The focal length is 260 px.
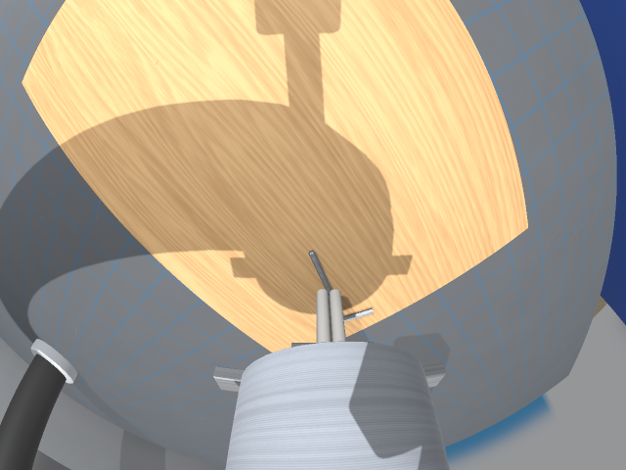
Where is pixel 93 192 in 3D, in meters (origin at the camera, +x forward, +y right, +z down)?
(0.112, -0.129, -0.025)

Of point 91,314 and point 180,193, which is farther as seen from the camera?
point 91,314

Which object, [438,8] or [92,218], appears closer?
[438,8]

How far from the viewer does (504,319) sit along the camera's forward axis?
0.603 feet

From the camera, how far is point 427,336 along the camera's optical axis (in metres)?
0.182

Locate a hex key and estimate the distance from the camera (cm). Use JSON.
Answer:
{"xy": [329, 287], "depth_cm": 14.5}

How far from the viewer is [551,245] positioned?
14.3 cm

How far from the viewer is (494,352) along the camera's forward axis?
21.5cm

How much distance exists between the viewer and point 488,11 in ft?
0.232

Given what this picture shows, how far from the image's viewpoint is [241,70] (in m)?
0.090

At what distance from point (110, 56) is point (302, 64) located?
0.319ft

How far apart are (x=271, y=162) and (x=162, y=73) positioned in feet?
0.221

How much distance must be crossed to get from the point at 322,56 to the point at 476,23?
8.0 cm

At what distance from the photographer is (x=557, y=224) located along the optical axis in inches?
5.27

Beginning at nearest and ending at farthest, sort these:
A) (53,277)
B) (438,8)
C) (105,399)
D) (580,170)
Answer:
(438,8), (580,170), (53,277), (105,399)

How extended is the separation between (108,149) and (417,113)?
0.155 m

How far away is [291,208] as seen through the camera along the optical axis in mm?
123

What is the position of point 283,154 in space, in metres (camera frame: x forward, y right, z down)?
(0.110, -0.013, -0.036)
